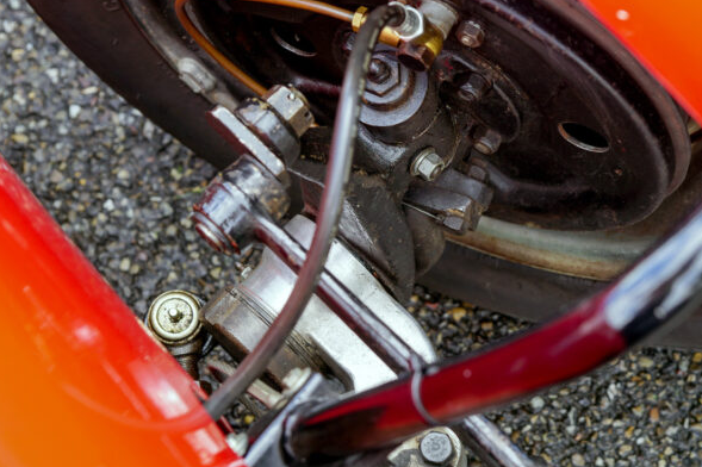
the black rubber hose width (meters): 0.012
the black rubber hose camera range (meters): 0.824
